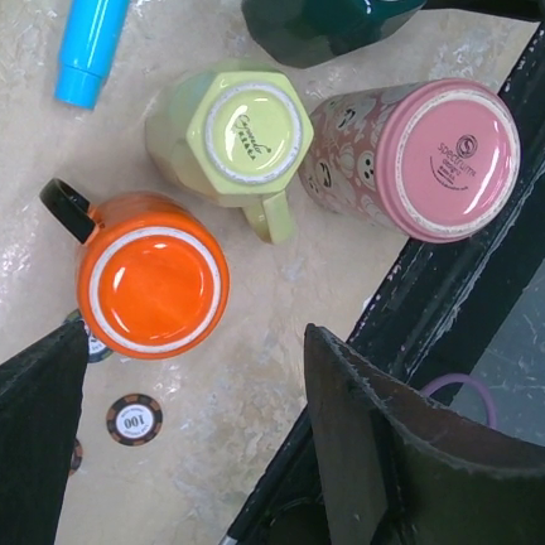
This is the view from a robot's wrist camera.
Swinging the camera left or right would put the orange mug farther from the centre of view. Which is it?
right
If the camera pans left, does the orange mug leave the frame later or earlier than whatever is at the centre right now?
later
